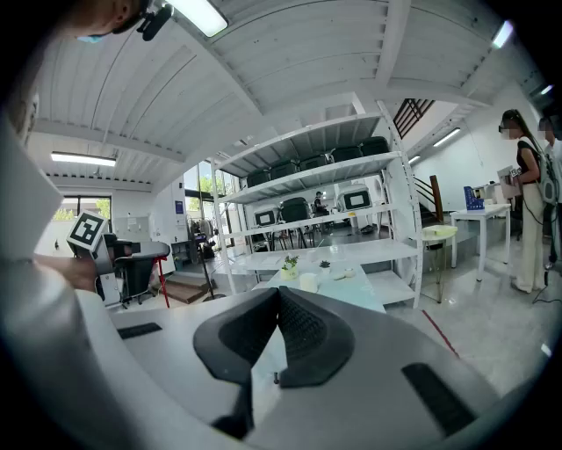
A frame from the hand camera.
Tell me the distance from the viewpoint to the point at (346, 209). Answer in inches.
approx. 47.0 inches

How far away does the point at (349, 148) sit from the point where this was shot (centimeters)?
approx. 108.5 centimeters

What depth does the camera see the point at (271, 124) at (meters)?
approx. 1.791 meters

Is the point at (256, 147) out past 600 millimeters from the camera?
yes

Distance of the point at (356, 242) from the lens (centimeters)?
approx. 295.9 centimeters

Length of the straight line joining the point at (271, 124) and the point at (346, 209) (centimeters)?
approx. 171.4 centimeters

